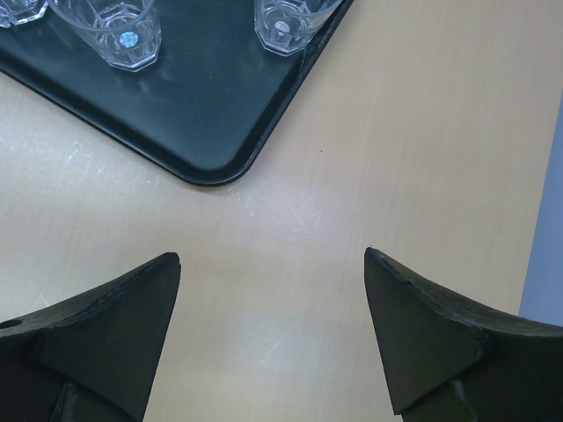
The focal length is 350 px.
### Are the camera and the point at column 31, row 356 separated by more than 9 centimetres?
nope

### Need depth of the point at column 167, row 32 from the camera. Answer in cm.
approximately 27.3 centimetres

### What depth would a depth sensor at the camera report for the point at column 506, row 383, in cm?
approximately 5.7 centimetres

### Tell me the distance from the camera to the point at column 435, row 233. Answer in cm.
approximately 31.0 centimetres

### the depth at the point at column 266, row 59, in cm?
approximately 28.9 centimetres

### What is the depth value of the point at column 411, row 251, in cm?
approximately 30.5 centimetres

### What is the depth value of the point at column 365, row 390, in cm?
approximately 29.2 centimetres

